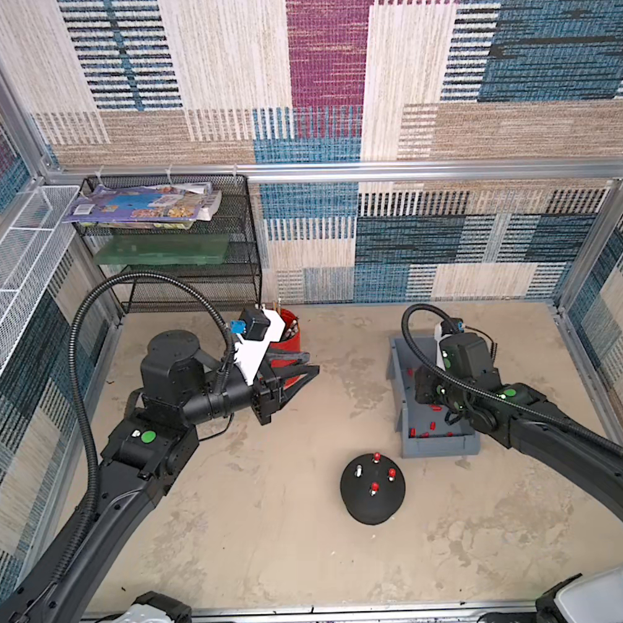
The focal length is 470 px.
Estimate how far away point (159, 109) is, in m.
0.86
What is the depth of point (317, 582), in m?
0.81
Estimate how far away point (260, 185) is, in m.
1.00
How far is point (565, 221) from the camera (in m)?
1.08
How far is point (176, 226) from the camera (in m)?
0.80
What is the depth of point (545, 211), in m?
1.06
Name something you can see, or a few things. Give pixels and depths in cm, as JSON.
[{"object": "colourful book on shelf", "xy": [169, 205], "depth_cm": 83.6}, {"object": "black wire shelf rack", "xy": [202, 268], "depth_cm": 117.7}, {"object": "black dome screw fixture", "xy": [373, 485], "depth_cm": 79.1}]
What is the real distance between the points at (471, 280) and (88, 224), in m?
0.90
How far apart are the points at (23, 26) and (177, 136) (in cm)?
27.5
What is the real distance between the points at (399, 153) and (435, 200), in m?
0.15
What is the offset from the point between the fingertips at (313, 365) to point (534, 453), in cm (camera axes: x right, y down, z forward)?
27.5, 10.8, -7.3
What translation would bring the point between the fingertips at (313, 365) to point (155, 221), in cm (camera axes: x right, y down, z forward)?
-27.4, -24.3, 14.7
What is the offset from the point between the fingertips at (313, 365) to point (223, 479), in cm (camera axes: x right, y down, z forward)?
-18.7, 23.5, 28.0
